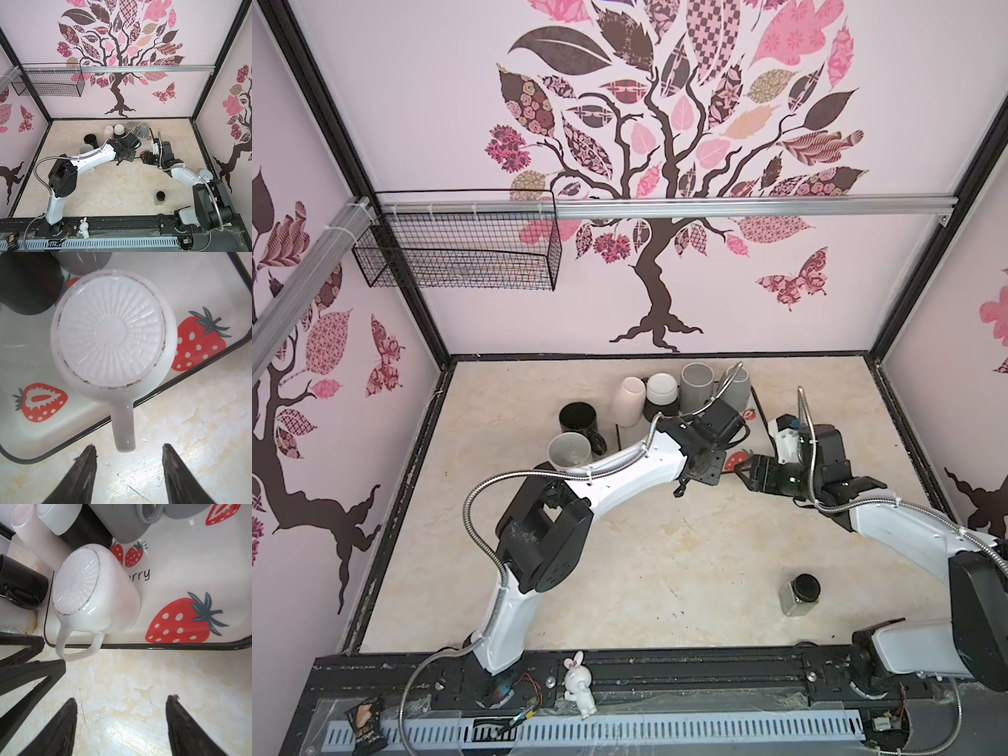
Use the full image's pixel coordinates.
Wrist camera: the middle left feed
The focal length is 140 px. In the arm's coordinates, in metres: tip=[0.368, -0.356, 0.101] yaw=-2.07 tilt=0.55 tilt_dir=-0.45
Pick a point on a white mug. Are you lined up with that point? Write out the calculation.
White mug: at (111, 335)
Spot straight below the gripper: (126, 449)
Offset right in the picture ≈ -0.009 m
Offset up in the picture ≈ 0.074 m
Picture right, in the arm's axes = (cos(yaw), sin(yaw)) = (cos(-2.07), sin(-2.07)) = (-0.479, -0.878)
Picture up, in the arm's axes = (-sin(yaw), cos(yaw)) = (0.878, -0.479)
Move = offset right × picture right + offset up × picture up = -0.009 × (-0.479, -0.878) + 0.074 × (0.878, -0.479) = (0.069, -0.028) m
Target = tip + move = (0.368, -0.356) + (0.069, -0.028) = (0.437, -0.384) m
Length of the move = √(0.069² + (-0.028)²) = 0.074 m
Lined up (within 0.02 m)? 0.074 ≥ 0.02, so no
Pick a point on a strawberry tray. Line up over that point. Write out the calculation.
Strawberry tray: at (9, 367)
Spot straight below the gripper: (126, 449)
Offset right in the picture ≈ -0.155 m
Offset up in the picture ≈ 0.066 m
Picture right, in the arm's axes = (cos(yaw), sin(yaw)) = (cos(-2.07), sin(-2.07)) = (-0.479, -0.878)
Picture up, in the arm's axes = (-sin(yaw), cos(yaw)) = (0.878, -0.479)
Move = offset right × picture right + offset up × picture up = -0.155 × (-0.479, -0.878) + 0.066 × (0.878, -0.479) = (0.132, 0.104) m
Target = tip + move = (0.368, -0.356) + (0.132, 0.104) = (0.500, -0.252) m
Length of the move = √(0.132² + 0.104²) = 0.168 m
Lined up before the move (within 0.02 m)? 0.168 ≥ 0.02, so no
